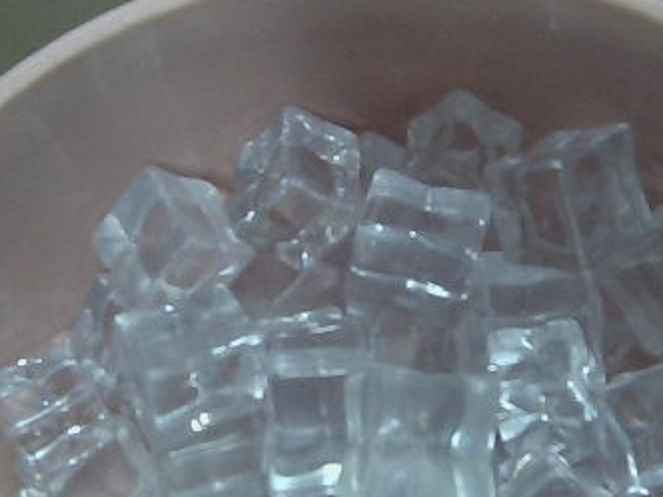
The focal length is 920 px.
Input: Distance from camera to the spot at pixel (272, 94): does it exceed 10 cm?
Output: Yes
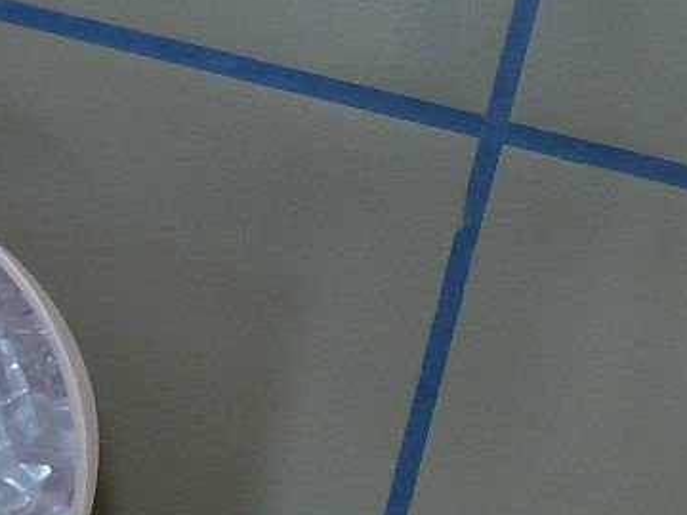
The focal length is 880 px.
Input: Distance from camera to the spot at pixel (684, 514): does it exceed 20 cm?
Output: Yes
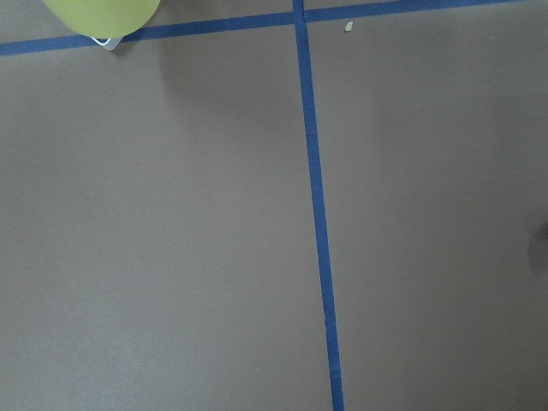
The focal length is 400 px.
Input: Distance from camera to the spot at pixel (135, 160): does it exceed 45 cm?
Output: No
